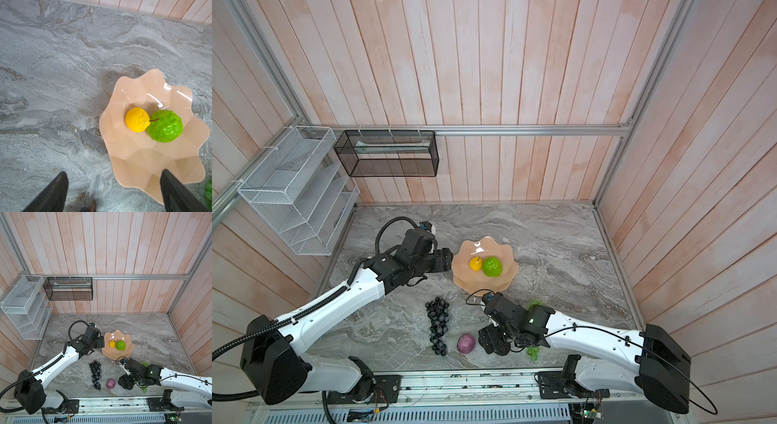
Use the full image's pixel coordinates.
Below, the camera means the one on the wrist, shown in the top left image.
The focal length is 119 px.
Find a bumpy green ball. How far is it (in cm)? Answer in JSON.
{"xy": [165, 125], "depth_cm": 24.6}
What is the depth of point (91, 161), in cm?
25.7
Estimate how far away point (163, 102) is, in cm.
31.3
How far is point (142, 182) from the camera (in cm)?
23.4
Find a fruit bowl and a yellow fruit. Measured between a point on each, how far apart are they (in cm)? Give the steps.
Fruit bowl: at (140, 161), depth ~ 26.9 cm
Yellow fruit: at (137, 119), depth ~ 24.8 cm
Difference across the image ~ 9.0 cm
Depth difference = 26.9 - 24.8 = 2.1 cm
Straight-line distance = sqrt(difference across the image**2 + depth difference**2) = sqrt(9.0**2 + 2.1**2) = 9.2 cm
